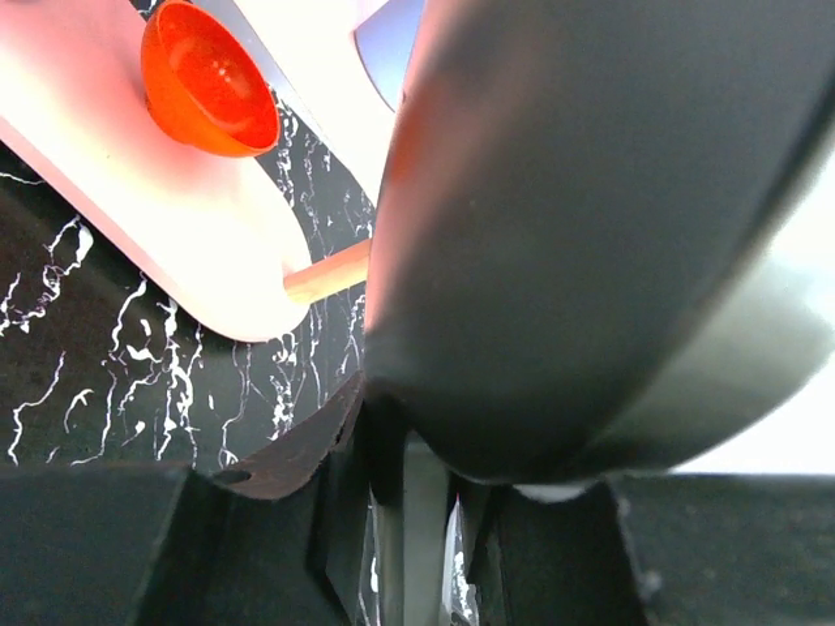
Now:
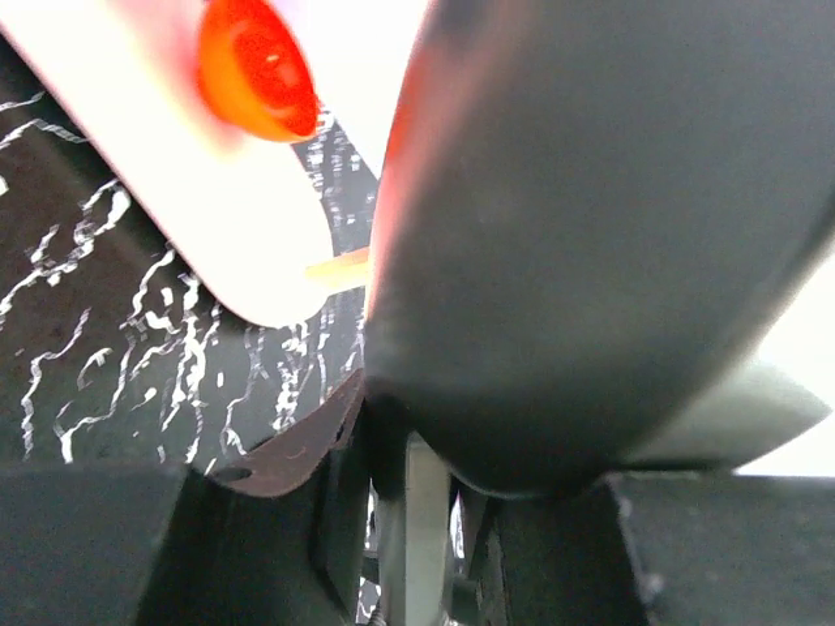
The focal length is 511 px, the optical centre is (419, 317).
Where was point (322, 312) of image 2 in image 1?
[309, 319]
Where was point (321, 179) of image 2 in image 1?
[291, 186]
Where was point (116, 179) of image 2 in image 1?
[79, 215]
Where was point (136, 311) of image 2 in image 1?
[116, 346]
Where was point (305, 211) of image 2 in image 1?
[277, 222]
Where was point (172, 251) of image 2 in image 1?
[146, 279]
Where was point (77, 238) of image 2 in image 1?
[46, 281]
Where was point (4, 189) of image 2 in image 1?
out of view
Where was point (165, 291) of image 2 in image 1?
[143, 322]
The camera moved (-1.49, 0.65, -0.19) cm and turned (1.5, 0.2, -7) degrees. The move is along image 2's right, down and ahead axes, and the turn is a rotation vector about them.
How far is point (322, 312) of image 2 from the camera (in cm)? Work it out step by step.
Match in image 1: (309, 319)
Lens distortion: small
Corrected for the turn = (309, 319) rotated by (-1.5, -0.2, 7) degrees = (307, 319)
Shift in x = 307 − 322 = -15 px
Pixels from centre = 307 − 419 = -112 px
Depth = (focal length × move right − pixels from centre × move ahead) ÷ shift = (511 × (-1.49) − (-112) × (-0.19)) ÷ (-15) = (-761.39 − 21.28) ÷ (-15) = -782.67 ÷ (-15) = 52.2 cm
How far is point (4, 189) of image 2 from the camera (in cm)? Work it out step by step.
Match in image 1: out of view, so can't triangulate
Depth ≈ 26.0 cm
